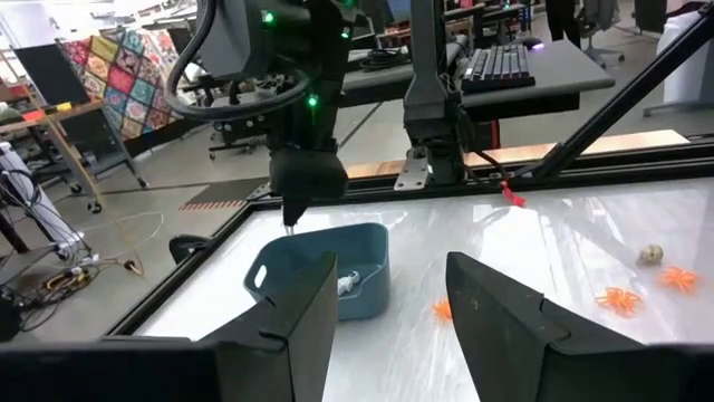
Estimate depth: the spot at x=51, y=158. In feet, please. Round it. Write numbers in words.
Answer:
Thirteen feet.
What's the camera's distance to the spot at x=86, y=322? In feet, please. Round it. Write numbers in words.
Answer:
Six feet.
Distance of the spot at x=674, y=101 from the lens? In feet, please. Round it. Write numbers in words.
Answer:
Eight feet.
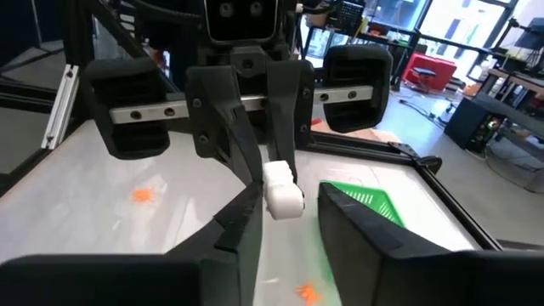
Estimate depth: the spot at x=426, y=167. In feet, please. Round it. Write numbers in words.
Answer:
Two feet.
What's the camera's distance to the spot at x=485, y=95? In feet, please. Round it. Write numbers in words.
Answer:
Ten feet.
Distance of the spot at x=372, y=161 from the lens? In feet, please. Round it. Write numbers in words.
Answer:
Two feet.
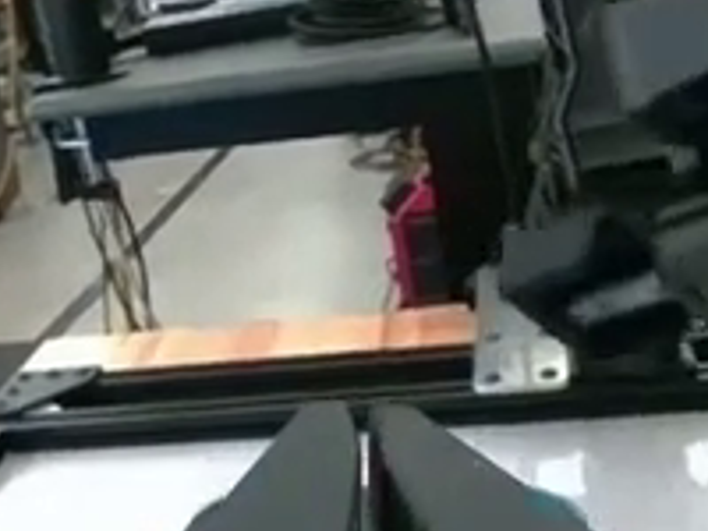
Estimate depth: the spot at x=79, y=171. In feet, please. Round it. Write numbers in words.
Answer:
Three feet.
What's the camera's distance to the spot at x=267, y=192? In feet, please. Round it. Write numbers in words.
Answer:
Thirteen feet.
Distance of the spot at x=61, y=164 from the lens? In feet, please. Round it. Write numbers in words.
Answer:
Three feet.
